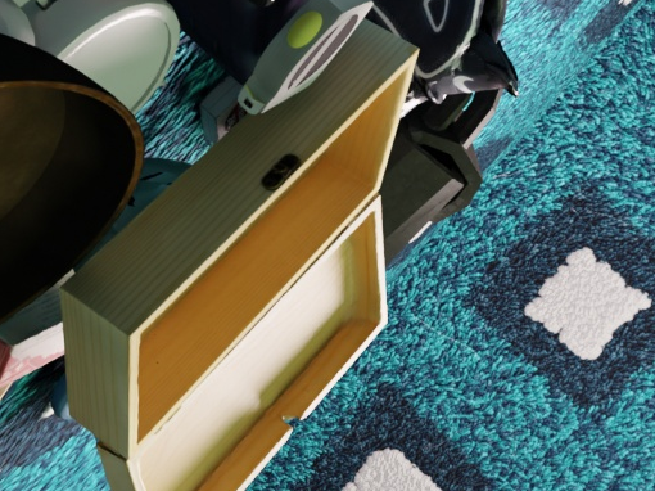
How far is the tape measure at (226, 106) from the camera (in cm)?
84.3
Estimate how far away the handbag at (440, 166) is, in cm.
95.4
